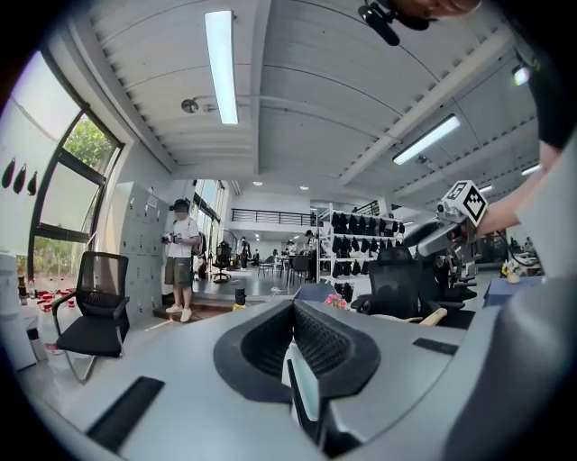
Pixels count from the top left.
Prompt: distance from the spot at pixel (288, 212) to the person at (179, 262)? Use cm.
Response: 376.8 cm

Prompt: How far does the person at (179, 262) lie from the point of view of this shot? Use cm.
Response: 155.3 cm

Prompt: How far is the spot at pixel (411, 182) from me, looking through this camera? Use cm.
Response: 275.4 cm

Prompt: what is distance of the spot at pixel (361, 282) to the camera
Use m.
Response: 2.018 m

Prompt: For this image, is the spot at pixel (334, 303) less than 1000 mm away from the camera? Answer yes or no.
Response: Yes

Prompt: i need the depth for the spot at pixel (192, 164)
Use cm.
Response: 239.1 cm

